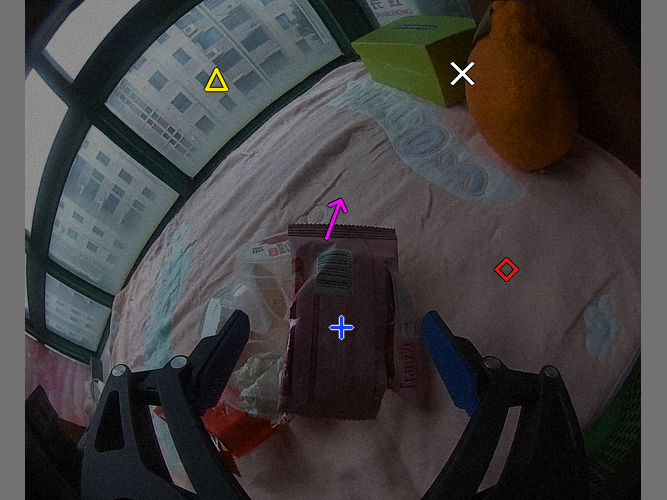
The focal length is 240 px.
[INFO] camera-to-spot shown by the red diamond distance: 0.132 meters
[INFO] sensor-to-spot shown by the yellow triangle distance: 0.422 meters
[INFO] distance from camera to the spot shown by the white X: 0.192 meters
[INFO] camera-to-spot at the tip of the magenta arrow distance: 0.247 meters
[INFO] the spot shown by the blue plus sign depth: 0.122 meters
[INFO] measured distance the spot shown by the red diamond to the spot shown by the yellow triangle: 0.668 meters
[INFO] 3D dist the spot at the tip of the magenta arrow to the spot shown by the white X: 0.220 meters
